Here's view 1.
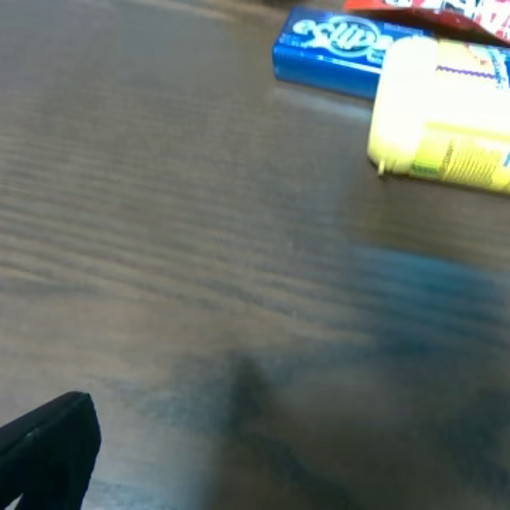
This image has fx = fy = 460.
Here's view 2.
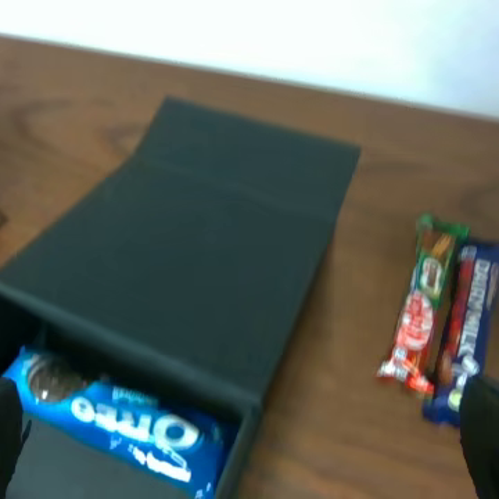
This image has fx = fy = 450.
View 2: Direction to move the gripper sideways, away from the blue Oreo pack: right.
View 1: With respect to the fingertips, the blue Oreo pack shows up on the right side of the frame.
